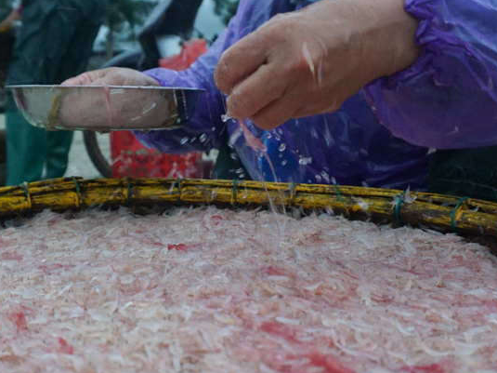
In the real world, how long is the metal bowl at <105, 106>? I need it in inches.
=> 9.1 inches
